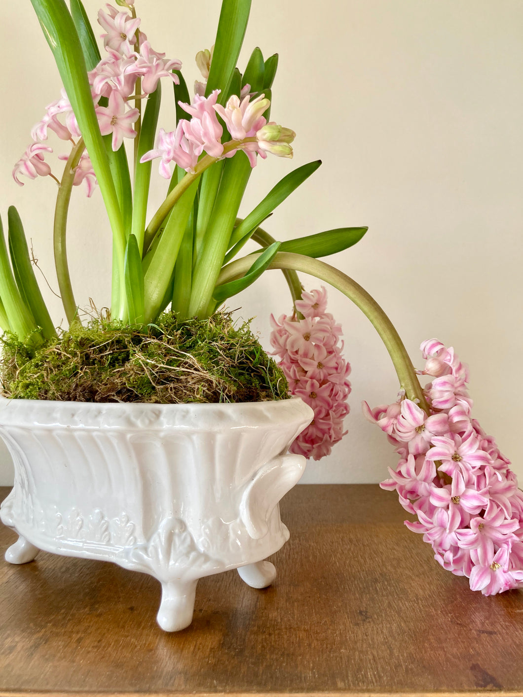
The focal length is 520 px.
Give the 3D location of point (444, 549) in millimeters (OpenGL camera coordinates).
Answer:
(177, -195, -500)

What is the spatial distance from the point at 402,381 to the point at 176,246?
0.26 metres

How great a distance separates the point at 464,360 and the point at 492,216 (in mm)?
283

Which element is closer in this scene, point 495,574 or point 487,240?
point 495,574

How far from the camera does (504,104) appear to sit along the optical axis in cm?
99

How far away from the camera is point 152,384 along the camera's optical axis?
45 centimetres

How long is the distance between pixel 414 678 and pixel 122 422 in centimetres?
29

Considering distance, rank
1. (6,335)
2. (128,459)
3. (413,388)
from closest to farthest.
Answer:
(128,459) → (413,388) → (6,335)

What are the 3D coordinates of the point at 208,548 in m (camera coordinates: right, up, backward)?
(-0.04, -0.17, -0.44)

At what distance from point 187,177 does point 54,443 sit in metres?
0.27

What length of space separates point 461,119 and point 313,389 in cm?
67

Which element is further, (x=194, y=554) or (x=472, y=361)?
(x=472, y=361)

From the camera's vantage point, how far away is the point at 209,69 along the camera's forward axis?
0.56 m

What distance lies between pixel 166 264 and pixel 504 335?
76cm

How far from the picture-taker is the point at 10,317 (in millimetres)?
542

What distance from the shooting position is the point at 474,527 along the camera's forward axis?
473mm

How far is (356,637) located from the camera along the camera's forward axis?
44 centimetres

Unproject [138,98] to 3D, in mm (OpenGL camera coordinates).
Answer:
(-125, 256, -528)

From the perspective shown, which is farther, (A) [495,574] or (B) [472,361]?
(B) [472,361]

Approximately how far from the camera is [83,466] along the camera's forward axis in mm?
451

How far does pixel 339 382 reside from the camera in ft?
2.20

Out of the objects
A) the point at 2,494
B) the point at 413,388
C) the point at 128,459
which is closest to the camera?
the point at 128,459

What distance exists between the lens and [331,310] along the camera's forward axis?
3.32 feet
